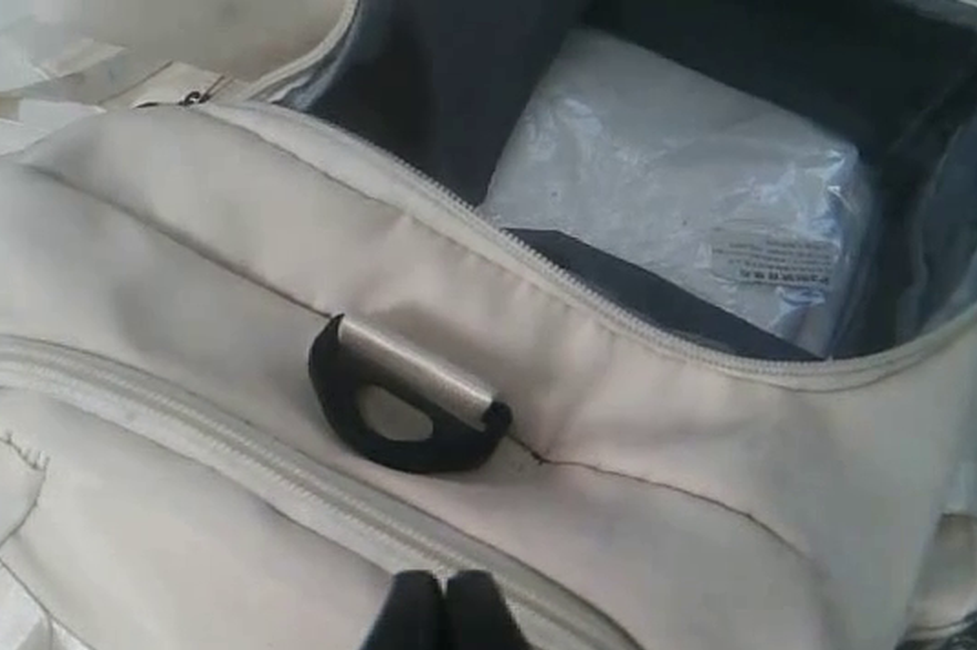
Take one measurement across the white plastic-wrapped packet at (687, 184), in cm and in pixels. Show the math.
Physical span ~ 16.7 cm
Opposite edges: (523, 118), (860, 255)
Apparent span = sqrt((860 - 523)**2 + (255 - 118)**2) = 364 px
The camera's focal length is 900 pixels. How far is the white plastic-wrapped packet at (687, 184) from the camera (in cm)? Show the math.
Distance = focal length * physical span / apparent span = 900 * 16.7 / 364 = 41.3 cm
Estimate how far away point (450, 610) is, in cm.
10.2
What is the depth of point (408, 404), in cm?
20.3
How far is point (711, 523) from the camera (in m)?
0.186
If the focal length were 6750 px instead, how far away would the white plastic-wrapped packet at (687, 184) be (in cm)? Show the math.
Distance = focal length * physical span / apparent span = 6750 * 16.7 / 364 = 309.7 cm
